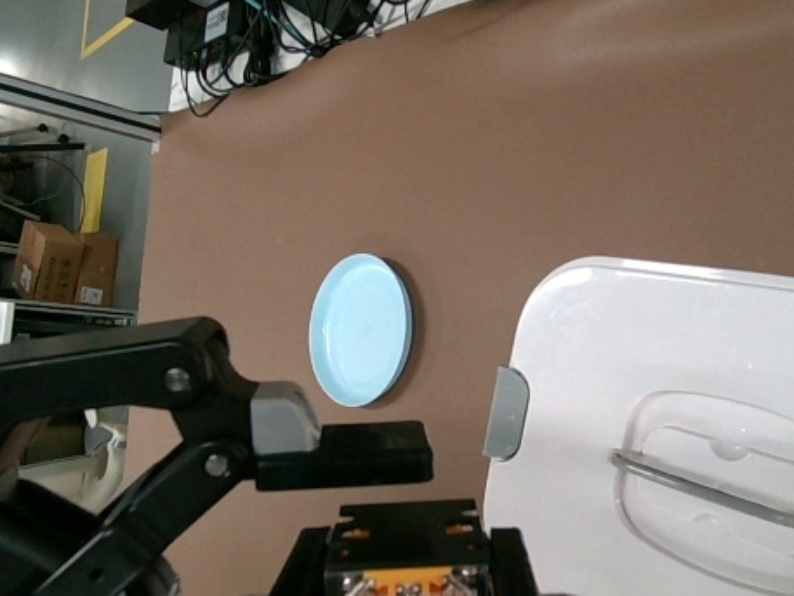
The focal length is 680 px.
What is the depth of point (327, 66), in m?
0.93
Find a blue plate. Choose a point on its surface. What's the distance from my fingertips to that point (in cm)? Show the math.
Where the fingertips would meet: pixel (411, 562), depth ~ 16.4 cm
Blue plate: pixel (360, 331), depth ~ 80.9 cm
Forward = object depth - fingertip depth = 80.9 - 16.4 = 64.5 cm
Right of the fingertips ~ -10.4 cm
Down from the fingertips ~ -4.3 cm
Total distance = sqrt(forward**2 + right**2 + down**2) = sqrt(64.5**2 + (-10.4)**2 + (-4.3)**2) = 65.5 cm
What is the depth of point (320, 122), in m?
0.93
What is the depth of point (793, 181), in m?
0.50
